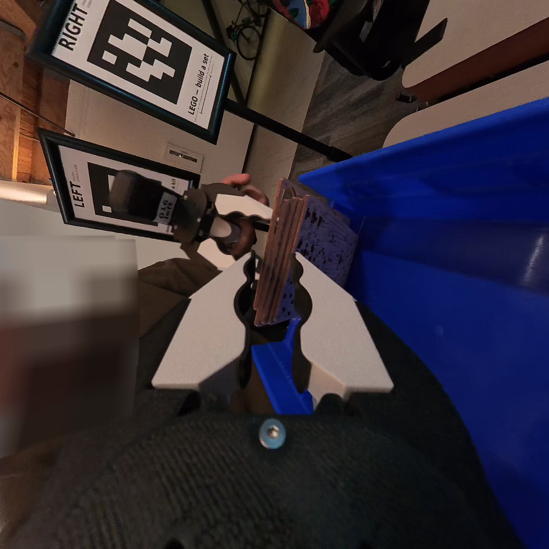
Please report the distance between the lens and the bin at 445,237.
192 millimeters
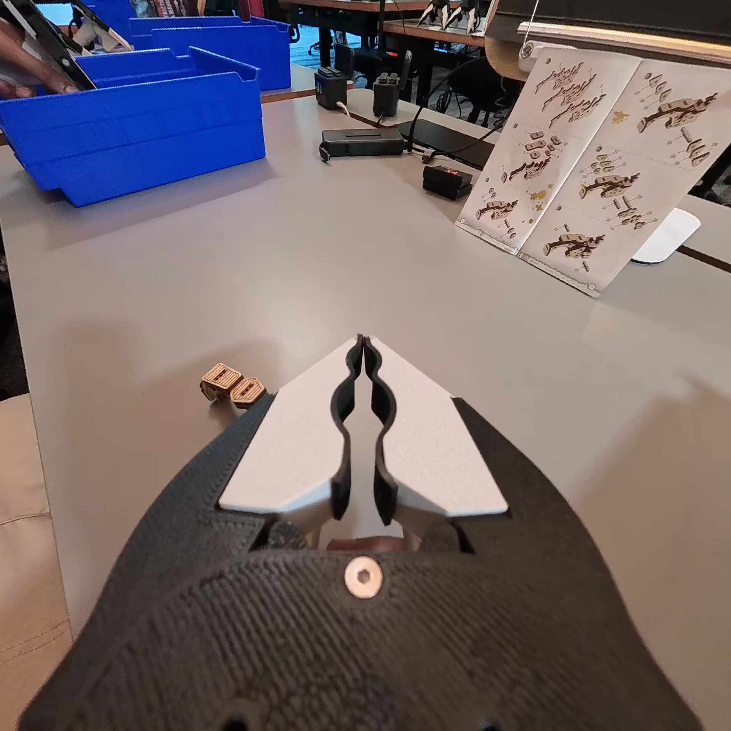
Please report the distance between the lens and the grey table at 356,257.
324 millimeters
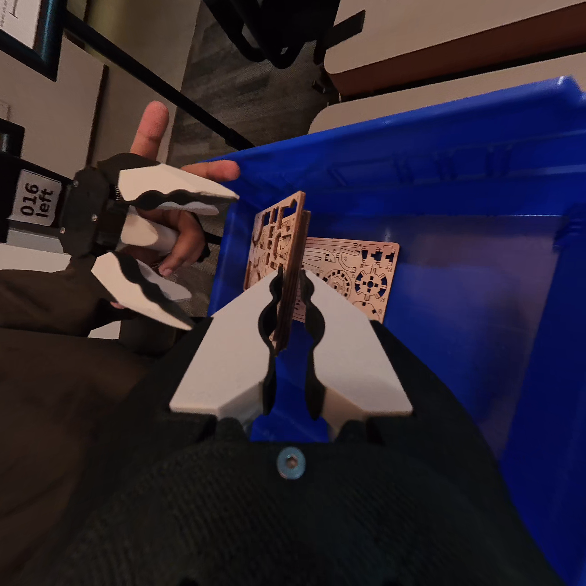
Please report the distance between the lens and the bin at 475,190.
150 millimeters
